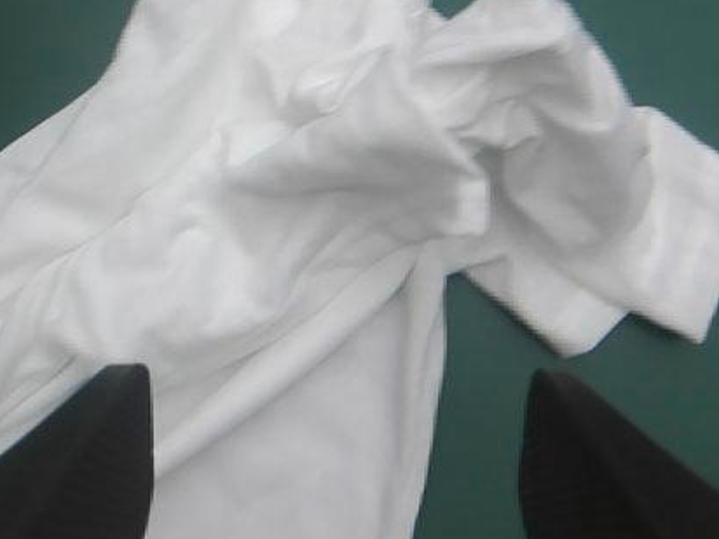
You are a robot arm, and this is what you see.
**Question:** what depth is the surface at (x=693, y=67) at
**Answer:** Close to 35 cm.

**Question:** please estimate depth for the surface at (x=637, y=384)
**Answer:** 34 cm or so.

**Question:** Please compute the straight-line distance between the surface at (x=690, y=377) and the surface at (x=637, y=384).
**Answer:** Roughly 2 cm in a straight line.

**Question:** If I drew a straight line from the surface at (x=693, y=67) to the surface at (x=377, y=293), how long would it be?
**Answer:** Looks like 16 cm.

